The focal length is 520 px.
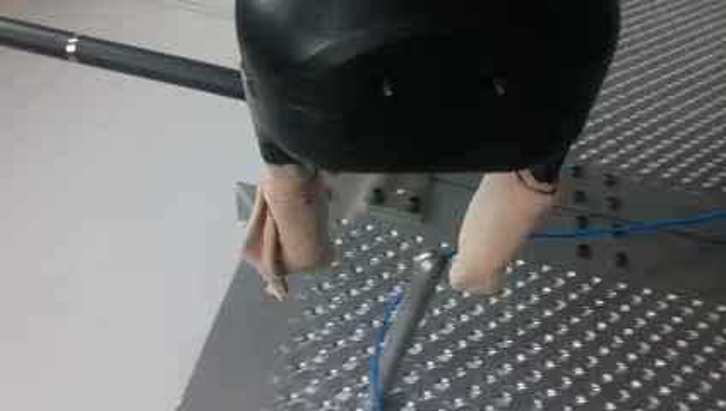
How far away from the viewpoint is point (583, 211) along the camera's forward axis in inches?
17.48

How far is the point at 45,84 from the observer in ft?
4.24

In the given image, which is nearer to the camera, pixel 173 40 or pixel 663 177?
pixel 663 177

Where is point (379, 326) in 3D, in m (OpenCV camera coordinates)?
(0.007, 0.071, 0.353)

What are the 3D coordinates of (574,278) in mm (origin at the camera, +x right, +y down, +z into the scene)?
(158, 43, 400)

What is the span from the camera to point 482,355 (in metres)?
0.35

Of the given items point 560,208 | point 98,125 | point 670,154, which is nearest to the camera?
point 560,208

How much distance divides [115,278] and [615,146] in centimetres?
82.3

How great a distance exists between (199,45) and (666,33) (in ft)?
4.32

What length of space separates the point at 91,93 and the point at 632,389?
1335mm

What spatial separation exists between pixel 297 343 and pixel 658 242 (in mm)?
310

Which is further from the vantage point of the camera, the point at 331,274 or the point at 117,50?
the point at 117,50

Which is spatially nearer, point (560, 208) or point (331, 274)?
point (331, 274)

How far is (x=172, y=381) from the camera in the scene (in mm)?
784

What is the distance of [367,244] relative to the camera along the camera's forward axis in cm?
39.5

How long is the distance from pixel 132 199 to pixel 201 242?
18.7 cm

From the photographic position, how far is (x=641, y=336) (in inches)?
14.80

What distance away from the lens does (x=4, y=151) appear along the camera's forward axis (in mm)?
1141

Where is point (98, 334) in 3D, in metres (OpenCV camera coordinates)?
(-0.429, 0.180, 0.829)

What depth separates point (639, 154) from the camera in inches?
19.78

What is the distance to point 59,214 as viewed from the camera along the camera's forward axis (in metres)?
1.01

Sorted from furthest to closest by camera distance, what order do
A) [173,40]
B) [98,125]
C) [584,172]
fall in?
[173,40] → [98,125] → [584,172]
